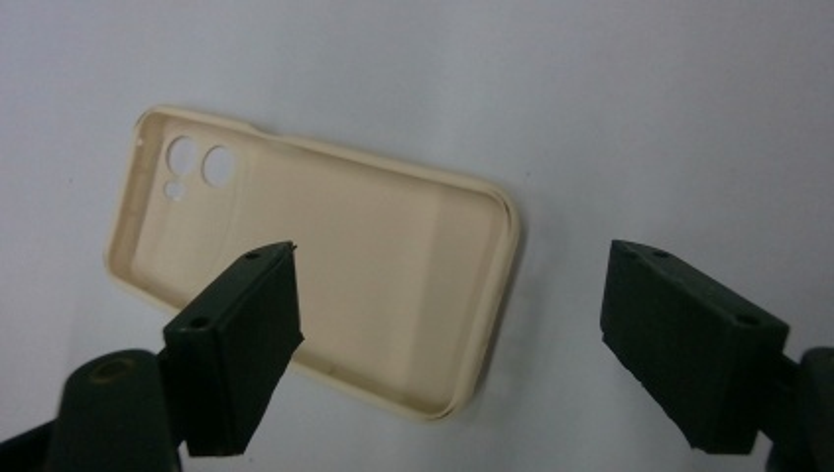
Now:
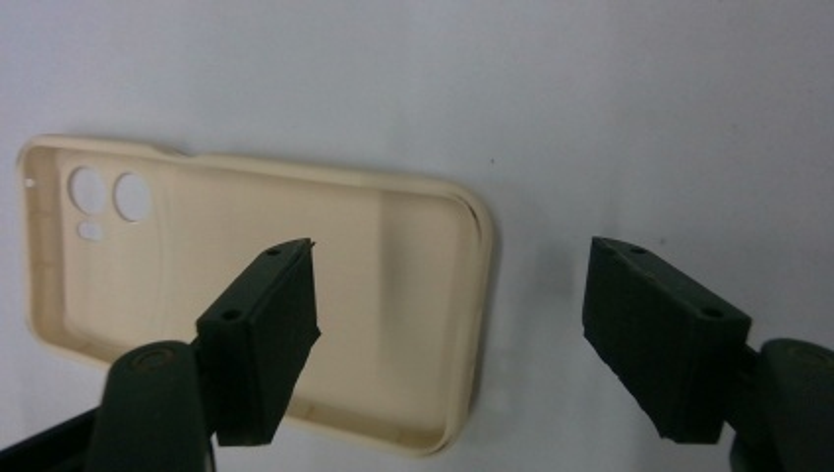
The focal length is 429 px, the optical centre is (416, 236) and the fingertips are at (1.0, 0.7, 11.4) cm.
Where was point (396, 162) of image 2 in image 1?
[446, 159]
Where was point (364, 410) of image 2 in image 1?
[380, 375]
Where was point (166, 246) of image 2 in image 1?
[236, 211]
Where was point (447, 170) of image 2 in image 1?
[489, 172]
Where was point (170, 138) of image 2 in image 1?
[264, 119]
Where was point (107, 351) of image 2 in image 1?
[163, 294]
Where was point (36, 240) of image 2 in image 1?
[130, 190]
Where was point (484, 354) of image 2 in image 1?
[497, 341]
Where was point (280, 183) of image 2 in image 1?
[344, 168]
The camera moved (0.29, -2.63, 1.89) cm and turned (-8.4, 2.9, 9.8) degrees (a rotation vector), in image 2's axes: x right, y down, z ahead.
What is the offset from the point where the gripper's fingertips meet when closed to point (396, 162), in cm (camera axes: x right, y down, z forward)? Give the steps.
Same point in image 1: (446, 159)
Lens distortion: small
With the camera's turn undone = (446, 159) rotated by (8.4, -2.9, -9.8) degrees = (405, 90)
Parallax in y = 90 − 162 = -72 px
Pixels from centre = 90 − 236 = -146 px
Depth = (focal length × move down − pixels from centre × move ahead) ÷ parallax = (429 × (-2.63) − (-146) × 1.89) ÷ (-72) = (-1128.27 − (-275.94)) ÷ (-72) = -852.33 ÷ (-72) = 11.8 cm
Right of the camera = (x − centre x) × depth ÷ focal length = (396 − 416) × 11.8 ÷ 429 = -0.6 cm
Down from the camera = (y − centre y) × depth ÷ focal length = (162 − 236) × 11.8 ÷ 429 = -2.0 cm
From the fingertips = (right, down, depth) − fingertips = (-0.6, -2.0, 11.8) − (1.0, 0.7, 11.4) = (-1.6, -2.7, 0.4) cm
Between the fingers? no
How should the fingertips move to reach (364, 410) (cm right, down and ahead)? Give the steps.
Same point in image 1: (380, 375)
Lens distortion: small
With the camera's turn undone = (380, 375) rotated by (8.4, -2.9, -9.8) degrees = (378, 315)
Parallax in y = 315 − 410 = -95 px
Pixels from centre = 315 − 236 = 79 px
Depth = (focal length × move down − pixels from centre × move ahead) ÷ parallax = (429 × (-2.63) − 79 × 1.89) ÷ (-95) = (-1128.27 − 149.31) ÷ (-95) = -1277.58 ÷ (-95) = 13.4 cm
Right of the camera = (x − centre x) × depth ÷ focal length = (364 − 416) × 13.4 ÷ 429 = -1.6 cm
Down from the camera = (y − centre y) × depth ÷ focal length = (410 − 236) × 13.4 ÷ 429 = 5.4 cm
From the fingertips = (right, down, depth) − fingertips = (-1.6, 5.4, 13.4) − (1.0, 0.7, 11.4) = (-2.6, 4.7, 2.0) cm
Between the fingers? no
